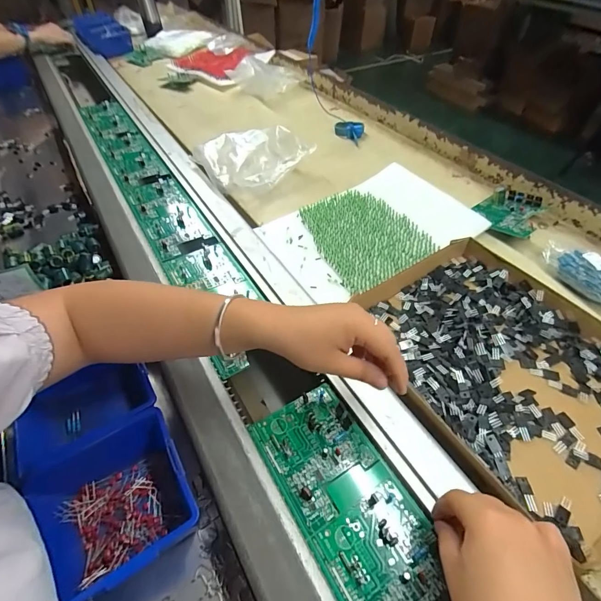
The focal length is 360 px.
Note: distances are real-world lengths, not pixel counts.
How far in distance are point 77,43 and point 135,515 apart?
1687 mm

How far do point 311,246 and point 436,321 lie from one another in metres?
0.213

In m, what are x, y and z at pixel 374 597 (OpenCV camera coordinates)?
(0.056, 0.224, 0.281)

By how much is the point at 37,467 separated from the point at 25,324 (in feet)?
0.458

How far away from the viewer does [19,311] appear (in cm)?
29.3

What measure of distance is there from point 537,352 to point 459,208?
239mm

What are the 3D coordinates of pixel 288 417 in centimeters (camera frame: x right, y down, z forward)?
(-1.2, 11.8, 37.4)

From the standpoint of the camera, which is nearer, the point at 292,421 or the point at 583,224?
the point at 292,421

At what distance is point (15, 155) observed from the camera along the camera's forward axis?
2.888 feet

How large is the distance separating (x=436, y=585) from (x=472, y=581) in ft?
0.275

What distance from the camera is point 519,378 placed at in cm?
39.4

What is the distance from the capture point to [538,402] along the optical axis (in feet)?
1.228

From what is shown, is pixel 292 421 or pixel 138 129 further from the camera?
pixel 138 129

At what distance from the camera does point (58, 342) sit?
0.307 m

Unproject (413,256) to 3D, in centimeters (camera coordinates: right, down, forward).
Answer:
(16.3, -6.5, 51.4)

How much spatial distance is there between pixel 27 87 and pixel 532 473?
5.466 ft

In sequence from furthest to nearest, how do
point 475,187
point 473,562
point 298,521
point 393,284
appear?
point 475,187 → point 393,284 → point 298,521 → point 473,562

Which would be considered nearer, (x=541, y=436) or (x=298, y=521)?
(x=298, y=521)

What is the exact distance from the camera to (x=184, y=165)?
28.29 inches

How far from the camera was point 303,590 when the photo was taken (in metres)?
0.275

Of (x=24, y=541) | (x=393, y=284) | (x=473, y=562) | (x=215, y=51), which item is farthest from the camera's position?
(x=215, y=51)

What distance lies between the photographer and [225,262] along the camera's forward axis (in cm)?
53.0

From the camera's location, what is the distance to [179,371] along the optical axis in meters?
0.395
